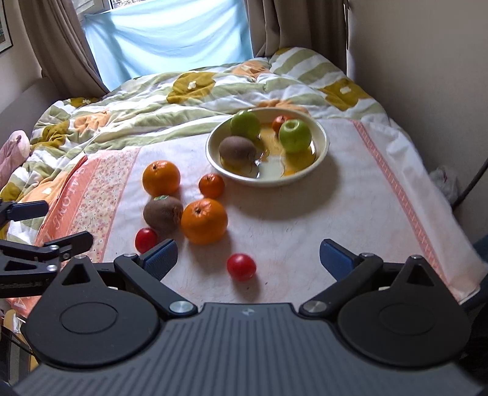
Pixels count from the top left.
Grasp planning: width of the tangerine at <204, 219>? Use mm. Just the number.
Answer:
59
